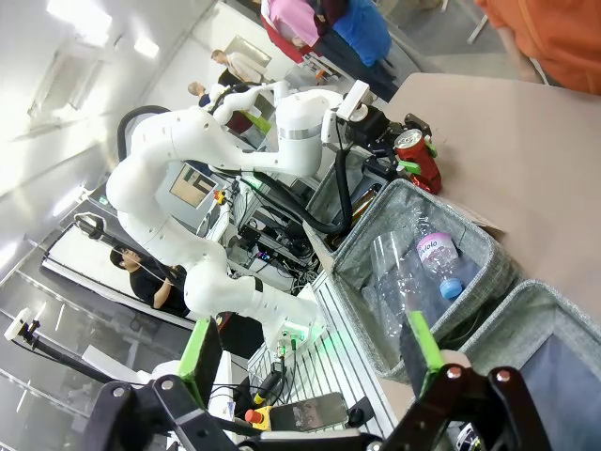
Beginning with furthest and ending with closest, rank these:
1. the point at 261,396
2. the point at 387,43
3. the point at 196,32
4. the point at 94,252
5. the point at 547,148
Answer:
1. the point at 196,32
2. the point at 94,252
3. the point at 387,43
4. the point at 261,396
5. the point at 547,148

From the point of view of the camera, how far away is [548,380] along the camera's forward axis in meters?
0.282

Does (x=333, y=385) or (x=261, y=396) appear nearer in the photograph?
(x=333, y=385)

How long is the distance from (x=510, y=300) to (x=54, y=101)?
125.81 inches

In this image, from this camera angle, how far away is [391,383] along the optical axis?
19.22 inches

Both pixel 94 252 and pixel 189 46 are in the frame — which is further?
pixel 189 46

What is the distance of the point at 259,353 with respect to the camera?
3.768 ft

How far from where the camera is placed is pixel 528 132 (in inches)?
18.79

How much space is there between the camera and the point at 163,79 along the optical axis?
4766 millimetres

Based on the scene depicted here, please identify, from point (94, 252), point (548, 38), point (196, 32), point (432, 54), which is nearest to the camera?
point (548, 38)

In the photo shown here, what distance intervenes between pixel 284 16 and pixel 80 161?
2927mm

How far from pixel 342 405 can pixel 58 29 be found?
2738mm

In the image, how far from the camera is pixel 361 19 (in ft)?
5.588

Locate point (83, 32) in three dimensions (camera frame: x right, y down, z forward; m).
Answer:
(-1.730, -1.582, 1.966)

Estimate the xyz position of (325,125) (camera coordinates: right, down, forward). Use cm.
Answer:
(4.5, -20.5, 63.1)

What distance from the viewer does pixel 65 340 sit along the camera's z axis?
260.5 centimetres

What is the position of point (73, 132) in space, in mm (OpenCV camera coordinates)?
(-2384, -1040, 2903)

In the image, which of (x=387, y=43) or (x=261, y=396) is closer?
(x=261, y=396)

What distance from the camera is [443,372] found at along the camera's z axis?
0.320 feet

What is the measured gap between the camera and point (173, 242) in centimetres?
78.5

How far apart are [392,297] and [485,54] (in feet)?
8.154

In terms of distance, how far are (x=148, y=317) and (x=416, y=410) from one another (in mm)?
3825

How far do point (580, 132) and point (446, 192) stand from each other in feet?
0.914
